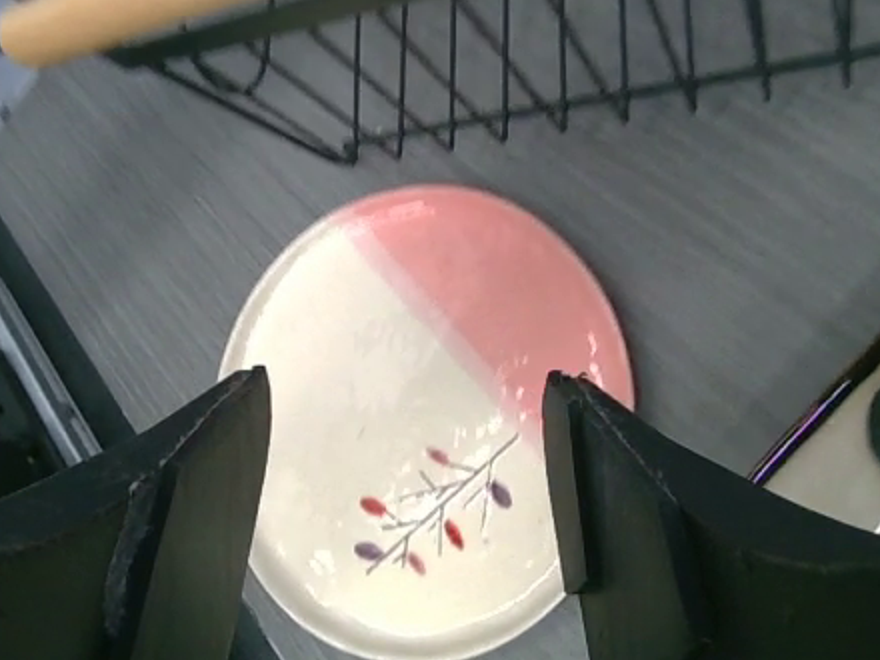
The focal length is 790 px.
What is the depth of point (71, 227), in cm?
50.0
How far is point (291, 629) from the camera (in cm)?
36.9
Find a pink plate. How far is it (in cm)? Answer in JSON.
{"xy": [411, 325], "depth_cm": 36.2}
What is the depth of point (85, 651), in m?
0.071
